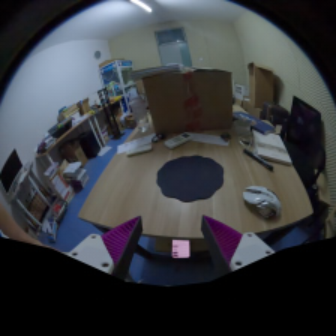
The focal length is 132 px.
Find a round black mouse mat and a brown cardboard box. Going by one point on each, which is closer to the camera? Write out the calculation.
Round black mouse mat: at (189, 177), depth ≈ 40.9 cm
Brown cardboard box: at (186, 102), depth ≈ 55.1 cm
Depths: 40.9 < 55.1
Answer: round black mouse mat
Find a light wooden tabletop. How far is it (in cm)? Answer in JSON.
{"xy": [128, 188], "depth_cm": 42.1}
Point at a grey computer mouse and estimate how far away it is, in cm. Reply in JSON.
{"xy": [261, 198], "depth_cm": 25.6}
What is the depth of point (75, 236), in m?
0.957
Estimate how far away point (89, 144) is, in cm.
198.6
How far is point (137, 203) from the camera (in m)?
0.367
